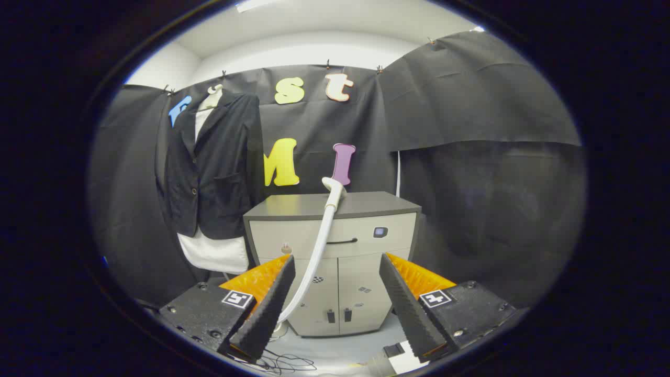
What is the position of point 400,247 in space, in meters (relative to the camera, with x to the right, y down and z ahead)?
(0.199, 0.195, 0.508)

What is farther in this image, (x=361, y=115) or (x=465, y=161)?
(x=361, y=115)

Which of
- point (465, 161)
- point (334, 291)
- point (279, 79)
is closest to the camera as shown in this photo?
point (334, 291)

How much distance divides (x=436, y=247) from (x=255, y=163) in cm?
103.3

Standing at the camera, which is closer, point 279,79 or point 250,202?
point 250,202

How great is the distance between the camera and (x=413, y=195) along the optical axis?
100.7 centimetres

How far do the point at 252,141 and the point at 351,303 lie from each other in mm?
785

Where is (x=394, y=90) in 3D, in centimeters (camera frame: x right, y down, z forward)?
(35.2, -76.0, 84.6)

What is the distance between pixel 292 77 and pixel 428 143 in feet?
3.262

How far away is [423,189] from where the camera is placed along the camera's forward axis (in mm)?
917

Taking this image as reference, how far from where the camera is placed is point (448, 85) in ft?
1.606

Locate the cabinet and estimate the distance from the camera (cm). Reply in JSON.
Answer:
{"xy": [363, 204], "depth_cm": 55.7}

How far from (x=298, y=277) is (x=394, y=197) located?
49.4 cm

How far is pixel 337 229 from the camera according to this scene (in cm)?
46.3

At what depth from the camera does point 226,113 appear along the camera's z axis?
447 mm

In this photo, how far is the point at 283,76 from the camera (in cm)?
85.0

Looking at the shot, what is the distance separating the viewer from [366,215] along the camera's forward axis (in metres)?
0.466

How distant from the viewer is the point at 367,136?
41.34 inches
